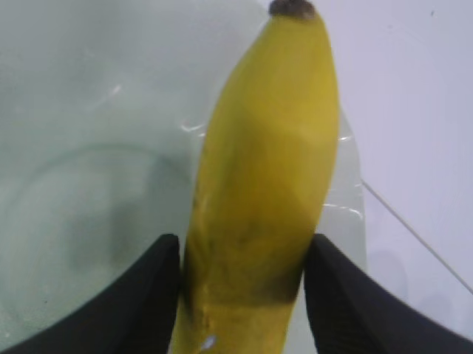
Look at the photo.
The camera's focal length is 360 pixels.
I need to point straight at the banana near (261, 184). How much left/right, how much up/down? Round it.
Right 0 cm / up 4 cm
